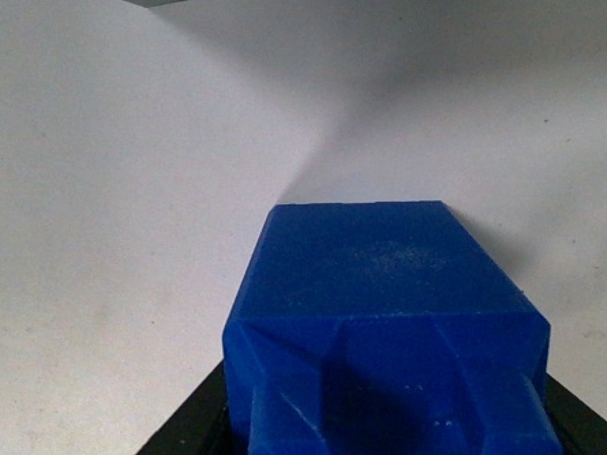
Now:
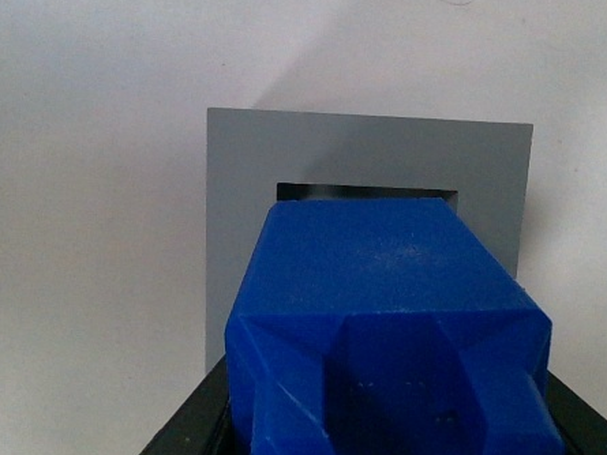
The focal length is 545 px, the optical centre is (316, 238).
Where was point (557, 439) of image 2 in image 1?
on the gripper
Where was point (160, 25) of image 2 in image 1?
out of view
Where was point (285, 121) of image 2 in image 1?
out of view
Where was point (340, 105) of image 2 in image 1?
out of view
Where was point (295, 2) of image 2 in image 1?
out of view
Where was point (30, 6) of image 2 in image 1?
out of view
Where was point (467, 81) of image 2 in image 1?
out of view
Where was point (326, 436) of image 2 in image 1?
on the gripper
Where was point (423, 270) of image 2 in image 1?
on the gripper
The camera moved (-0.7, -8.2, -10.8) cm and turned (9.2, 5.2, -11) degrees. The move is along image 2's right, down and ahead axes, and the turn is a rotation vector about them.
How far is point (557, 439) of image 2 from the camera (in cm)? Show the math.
Match in image 1: it moves with the camera, so can't triangulate
Depth ≈ 6.2 cm
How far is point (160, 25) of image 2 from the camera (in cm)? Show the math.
Match in image 1: out of view, so can't triangulate
Depth ≈ 22.2 cm
